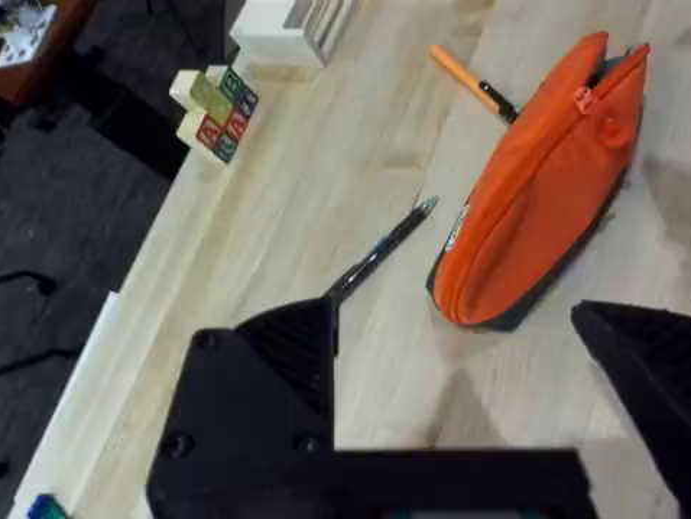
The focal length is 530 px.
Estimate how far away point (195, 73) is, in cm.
54.3
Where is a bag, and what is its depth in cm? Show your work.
Pixel: (537, 187)
Opposite edges: (469, 325), (617, 58)
Apparent span = √((617 − 469)² + (325 − 58)²) = 305 px
Physical span ≈ 21.3 cm
Distance = focal length × physical span / apparent span = 530 × 21.3 / 305 = 37.0 cm
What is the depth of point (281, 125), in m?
0.587
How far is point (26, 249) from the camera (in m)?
2.319
